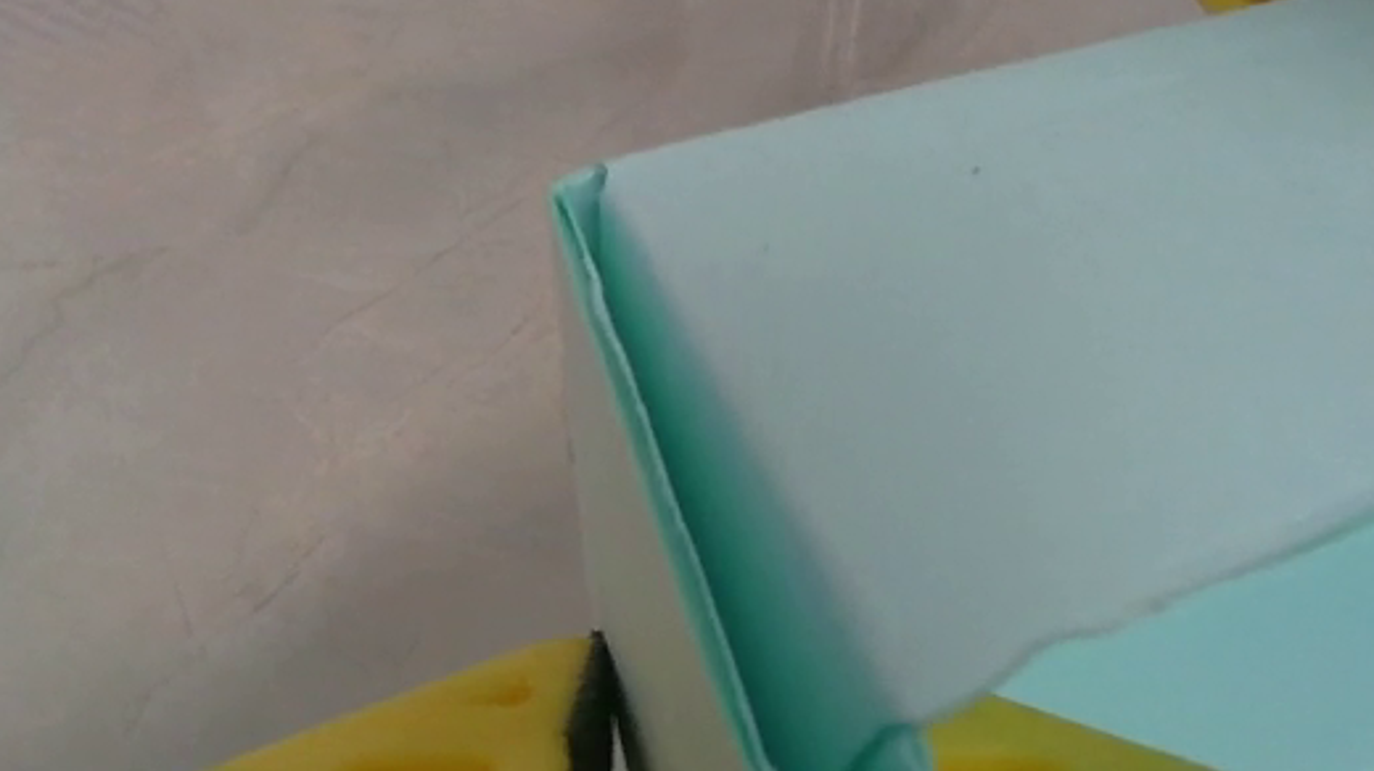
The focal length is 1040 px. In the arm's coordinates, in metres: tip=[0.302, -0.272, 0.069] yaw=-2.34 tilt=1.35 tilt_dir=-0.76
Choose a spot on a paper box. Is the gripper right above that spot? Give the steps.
Paper box: at (992, 328)
Where the gripper would land: (694, 696)
Error right in the image: about 0.017 m
Error up in the image: about -0.007 m, after correcting for the viewing angle (in raw pixels, the point is above the landing spot)
Image right, in the arm's axes = (cos(yaw), sin(yaw)) = (cos(-2.34), sin(-2.34)) = (-0.696, -0.718)
Image up, in the arm's axes = (-sin(yaw), cos(yaw)) = (0.718, -0.696)
Move = error right * image right + error up * image up = 0.017 * (-0.696, -0.718) + (-0.007) * (0.718, -0.696) = (-0.017, -0.007) m
Goal = tip + move = (0.302, -0.272) + (-0.017, -0.007) = (0.285, -0.279) m
Distance to move = sqrt((-0.017)^2 + (-0.007)^2) = 0.018 m
Lined up (within 0.02 m)? 0.018 < 0.02, so yes
